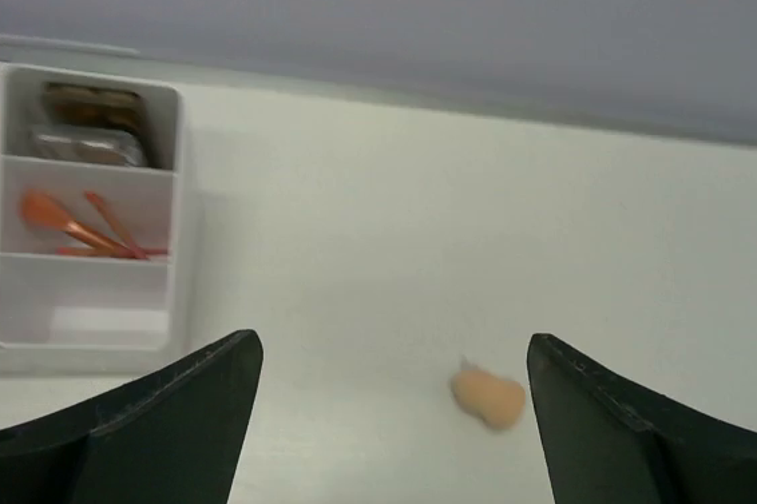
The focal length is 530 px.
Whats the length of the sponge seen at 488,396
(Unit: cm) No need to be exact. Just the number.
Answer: 6
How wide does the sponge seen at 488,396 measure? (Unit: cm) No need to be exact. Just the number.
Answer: 4
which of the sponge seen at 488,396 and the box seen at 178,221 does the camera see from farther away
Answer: sponge
